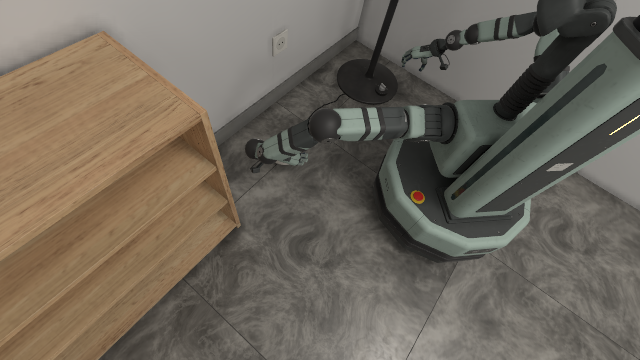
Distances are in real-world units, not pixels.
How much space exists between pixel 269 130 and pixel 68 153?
883mm

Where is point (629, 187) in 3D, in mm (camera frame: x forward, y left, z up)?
(1336, -1387, -34)

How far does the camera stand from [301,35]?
1276mm

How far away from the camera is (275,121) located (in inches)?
53.74

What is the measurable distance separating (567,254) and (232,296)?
4.336 ft

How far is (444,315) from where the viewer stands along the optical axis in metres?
1.039

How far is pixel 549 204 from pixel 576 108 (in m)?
0.994

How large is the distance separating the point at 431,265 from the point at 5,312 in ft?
3.766

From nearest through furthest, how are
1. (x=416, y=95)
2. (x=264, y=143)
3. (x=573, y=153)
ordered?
(x=573, y=153), (x=264, y=143), (x=416, y=95)

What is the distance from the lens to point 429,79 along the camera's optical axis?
1603 mm

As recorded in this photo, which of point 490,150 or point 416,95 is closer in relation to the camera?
point 490,150

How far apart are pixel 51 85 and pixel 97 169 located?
0.725ft

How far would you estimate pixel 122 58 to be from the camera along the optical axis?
1.995 ft

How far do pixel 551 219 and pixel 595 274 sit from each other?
0.816 feet

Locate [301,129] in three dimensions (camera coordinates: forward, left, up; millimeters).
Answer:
(795, 49, 135)

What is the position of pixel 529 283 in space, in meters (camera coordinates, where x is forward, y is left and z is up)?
(1.135, -0.798, -0.394)

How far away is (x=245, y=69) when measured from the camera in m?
1.116

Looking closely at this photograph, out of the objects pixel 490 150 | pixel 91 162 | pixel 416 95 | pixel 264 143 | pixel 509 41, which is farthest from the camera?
pixel 416 95

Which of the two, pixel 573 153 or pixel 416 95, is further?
pixel 416 95

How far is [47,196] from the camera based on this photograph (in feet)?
1.485

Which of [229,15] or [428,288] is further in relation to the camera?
[428,288]

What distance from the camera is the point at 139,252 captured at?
2.597 ft

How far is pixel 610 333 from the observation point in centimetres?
108.0
